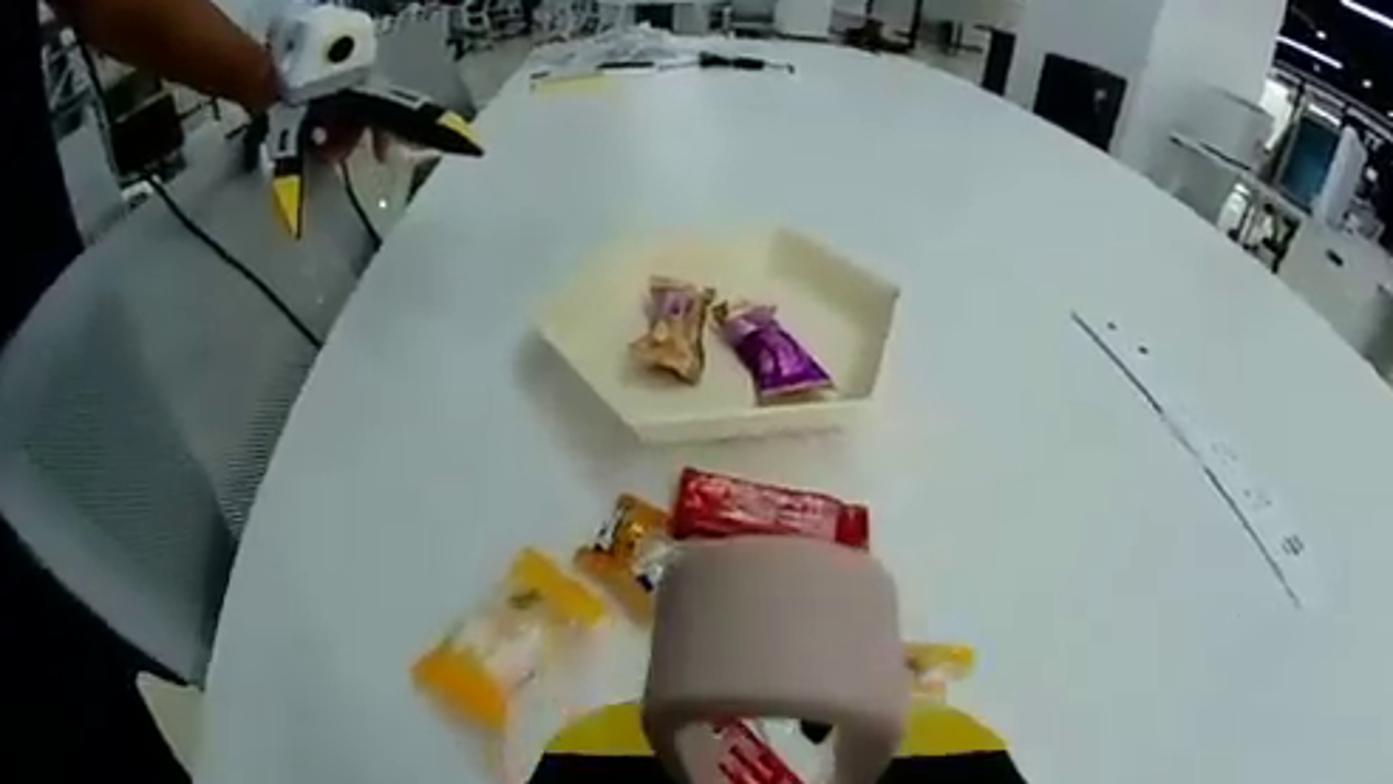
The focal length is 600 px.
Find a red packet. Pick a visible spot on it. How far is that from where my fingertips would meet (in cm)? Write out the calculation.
Where the fingertips would meet: at (829, 685), depth ≈ 12.8 cm
Red packet: at (714, 505), depth ≈ 25.6 cm
Forward = object depth - fingertip depth = 25.6 - 12.8 = 12.8 cm
Right of the fingertips ≈ -3.9 cm
Down from the fingertips ≈ -2.8 cm
Distance = √(forward² + right² + down²) = √(12.8² + (-3.9)² + (-2.8)²) = 13.7 cm
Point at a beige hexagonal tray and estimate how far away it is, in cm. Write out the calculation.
Location: (833, 304)
Opposite edges: (554, 346), (890, 323)
Span in the image = √((890 - 554)² + (346 - 323)²) = 337 px
Physical span ≈ 19.9 cm
Depth = focal length · physical span / span in the image = 600 · 19.9 / 337 = 35.4 cm
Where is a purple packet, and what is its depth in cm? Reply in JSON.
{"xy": [782, 375], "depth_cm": 31.7}
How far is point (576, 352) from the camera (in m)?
0.327
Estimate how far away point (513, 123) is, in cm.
72.6
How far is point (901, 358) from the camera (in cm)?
37.4
